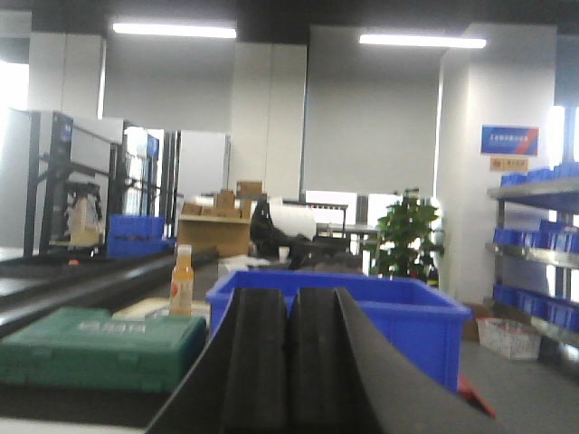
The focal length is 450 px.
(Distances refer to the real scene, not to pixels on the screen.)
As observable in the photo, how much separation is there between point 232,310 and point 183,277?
3.962 feet

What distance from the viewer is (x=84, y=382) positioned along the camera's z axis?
796mm

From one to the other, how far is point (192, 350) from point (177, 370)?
0.09 metres

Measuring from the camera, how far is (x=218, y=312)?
0.80 m

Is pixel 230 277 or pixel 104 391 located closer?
pixel 104 391

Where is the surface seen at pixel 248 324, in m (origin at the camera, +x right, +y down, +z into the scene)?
(-0.009, 0.026, 0.097)

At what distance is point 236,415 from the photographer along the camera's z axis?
7.5 centimetres

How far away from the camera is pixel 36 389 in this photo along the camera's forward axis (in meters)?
0.79

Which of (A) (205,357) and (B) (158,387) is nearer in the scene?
(A) (205,357)

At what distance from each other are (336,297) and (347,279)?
1021 millimetres

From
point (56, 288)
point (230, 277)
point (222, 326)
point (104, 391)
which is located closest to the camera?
point (222, 326)

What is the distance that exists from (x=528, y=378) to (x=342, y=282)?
2.71m

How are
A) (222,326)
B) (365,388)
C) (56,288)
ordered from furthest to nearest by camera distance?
(56,288) > (222,326) > (365,388)

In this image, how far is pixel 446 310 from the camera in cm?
78.2

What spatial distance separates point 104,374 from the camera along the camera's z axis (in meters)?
0.80

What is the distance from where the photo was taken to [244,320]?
0.10 metres

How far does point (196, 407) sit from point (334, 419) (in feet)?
0.08

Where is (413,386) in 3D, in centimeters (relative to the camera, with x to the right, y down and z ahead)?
(2.2, 3.2, 7.8)

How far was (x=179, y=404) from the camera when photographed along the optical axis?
3.07 inches

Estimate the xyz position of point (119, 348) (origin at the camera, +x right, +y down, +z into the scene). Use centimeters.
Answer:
(-29.9, 25.7, 79.6)

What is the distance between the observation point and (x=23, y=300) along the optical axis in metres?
1.32

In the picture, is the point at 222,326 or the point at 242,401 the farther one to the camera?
the point at 222,326

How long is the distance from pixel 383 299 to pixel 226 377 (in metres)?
1.06
